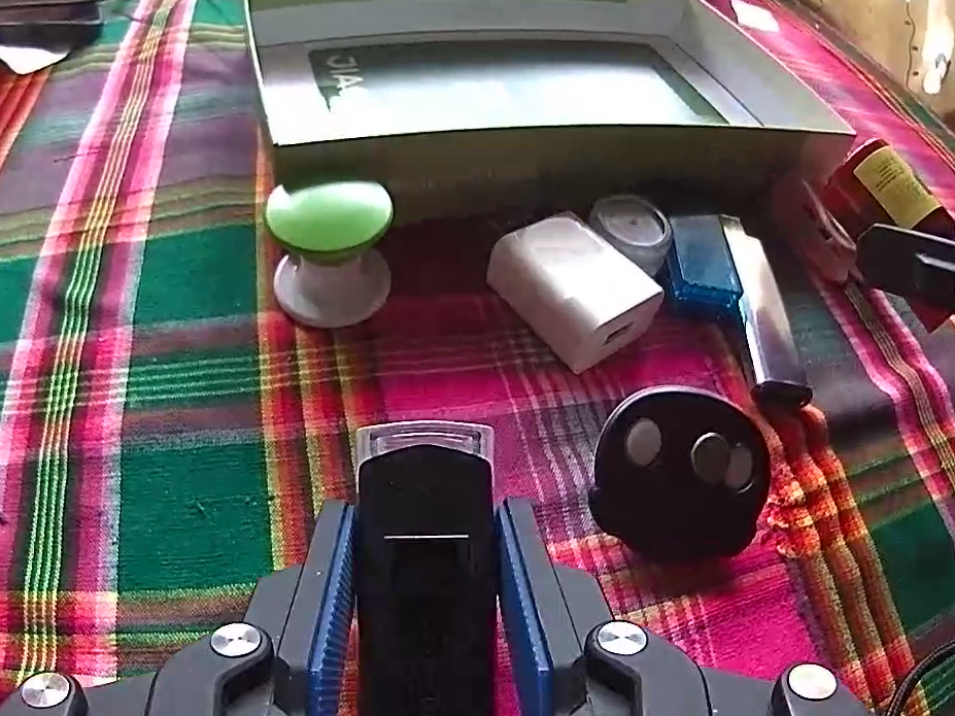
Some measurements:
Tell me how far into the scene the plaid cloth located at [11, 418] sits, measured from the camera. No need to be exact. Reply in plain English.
About 0.15 m.
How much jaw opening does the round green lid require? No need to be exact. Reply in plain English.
My estimate is 0.03 m.
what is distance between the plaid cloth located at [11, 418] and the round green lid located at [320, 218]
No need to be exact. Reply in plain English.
Close to 0.10 m.
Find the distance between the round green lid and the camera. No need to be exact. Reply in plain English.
Roughly 0.16 m.
